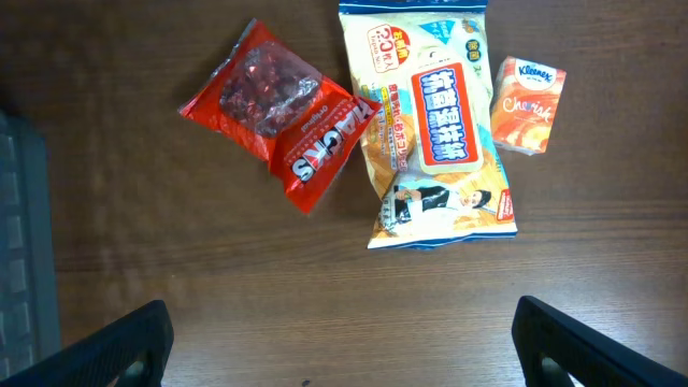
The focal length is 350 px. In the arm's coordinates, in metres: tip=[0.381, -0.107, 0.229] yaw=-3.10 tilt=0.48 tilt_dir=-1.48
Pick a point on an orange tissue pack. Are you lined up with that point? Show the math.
Orange tissue pack: pixel (528, 105)
Spot straight below the gripper: (349, 235)
Error right in the picture ≈ 0.154 m
Error up in the picture ≈ 0.117 m
Picture right, in the arm's axes = (cos(yaw), sin(yaw)) = (cos(-3.10), sin(-3.10)) = (-0.999, -0.042)
Picture up, in the arm's axes = (-sin(yaw), cos(yaw)) = (0.042, -0.999)
Move = error right × picture right + error up × picture up = 0.154 × (-0.999, -0.042) + 0.117 × (0.042, -0.999) = (-0.149, -0.123) m
Target = tip + move = (0.381, -0.107) + (-0.149, -0.123) = (0.232, -0.230) m
Distance to move = √((-0.149)² + (-0.123)²) = 0.193 m
Lined up (within 0.02 m)? 0.193 ≥ 0.02, so no
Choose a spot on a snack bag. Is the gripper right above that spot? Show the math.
Snack bag: pixel (436, 123)
Spot straight below the gripper: (349, 235)
Error right in the picture ≈ 0.072 m
Error up in the picture ≈ 0.099 m
Picture right, in the arm's axes = (cos(yaw), sin(yaw)) = (cos(-3.10), sin(-3.10)) = (-0.999, -0.042)
Picture up, in the arm's axes = (-sin(yaw), cos(yaw)) = (0.042, -0.999)
Move = error right × picture right + error up × picture up = 0.072 × (-0.999, -0.042) + 0.099 × (0.042, -0.999) = (-0.068, -0.102) m
Target = tip + move = (0.381, -0.107) + (-0.068, -0.102) = (0.313, -0.209) m
Distance to move = √((-0.068)² + (-0.102)²) = 0.123 m
Lined up (within 0.02 m)? 0.123 ≥ 0.02, so no
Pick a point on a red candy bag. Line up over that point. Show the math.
Red candy bag: pixel (282, 116)
Spot straight below the gripper: (349, 235)
Error right in the picture ≈ -0.059 m
Error up in the picture ≈ 0.106 m
Picture right, in the arm's axes = (cos(yaw), sin(yaw)) = (cos(-3.10), sin(-3.10)) = (-0.999, -0.042)
Picture up, in the arm's axes = (-sin(yaw), cos(yaw)) = (0.042, -0.999)
Move = error right × picture right + error up × picture up = -0.059 × (-0.999, -0.042) + 0.106 × (0.042, -0.999) = (0.063, -0.103) m
Target = tip + move = (0.381, -0.107) + (0.063, -0.103) = (0.444, -0.210) m
Distance to move = √(0.063² + (-0.103)²) = 0.121 m
Lined up already (within 0.02 m)? 0.121 ≥ 0.02, so no
